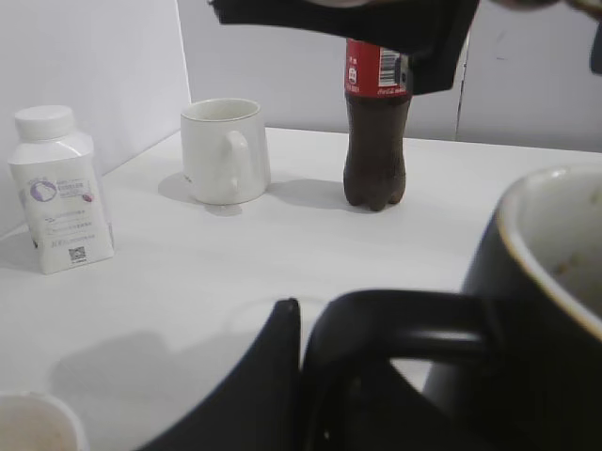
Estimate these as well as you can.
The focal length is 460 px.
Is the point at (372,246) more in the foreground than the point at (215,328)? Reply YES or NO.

NO

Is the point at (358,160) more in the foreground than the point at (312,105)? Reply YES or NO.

YES

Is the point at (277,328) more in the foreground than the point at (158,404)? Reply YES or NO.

YES

